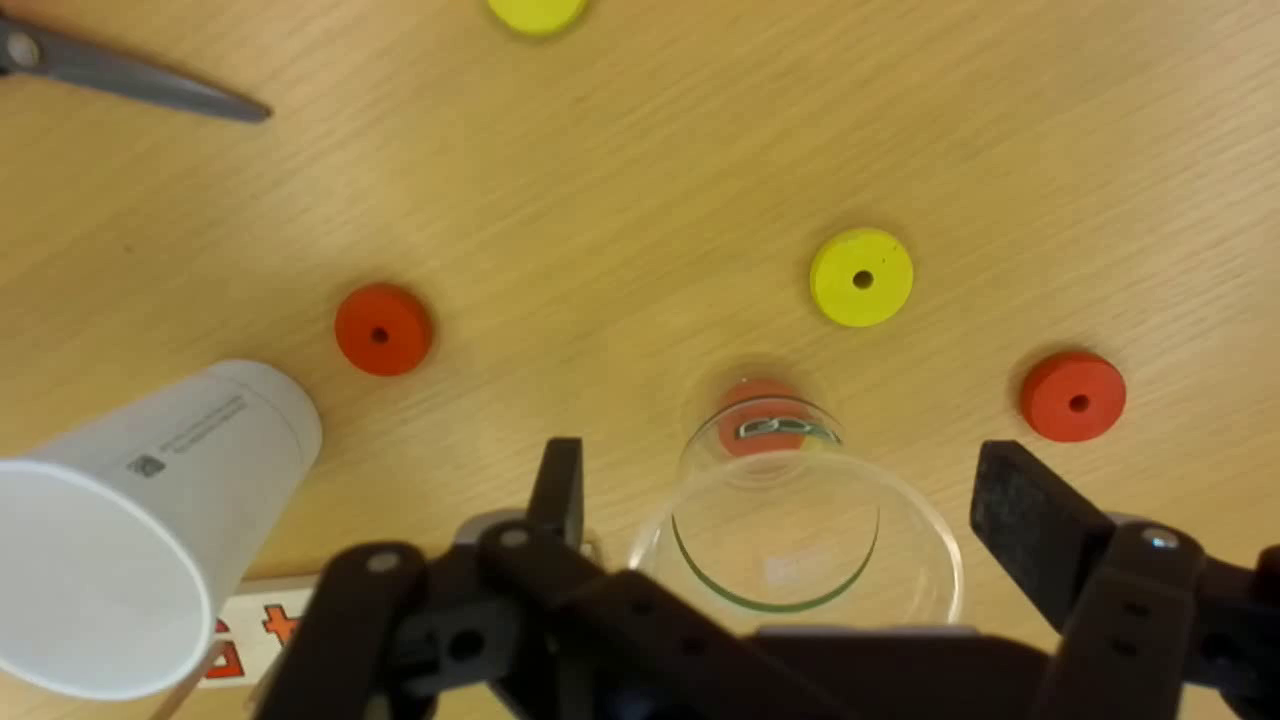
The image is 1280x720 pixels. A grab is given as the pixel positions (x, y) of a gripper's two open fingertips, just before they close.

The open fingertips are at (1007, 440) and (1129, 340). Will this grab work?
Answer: Yes

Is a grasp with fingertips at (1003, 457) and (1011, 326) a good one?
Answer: No

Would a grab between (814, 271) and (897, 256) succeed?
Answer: No

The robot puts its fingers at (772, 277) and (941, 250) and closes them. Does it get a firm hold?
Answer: Yes

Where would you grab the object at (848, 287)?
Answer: [[794, 318], [925, 224]]

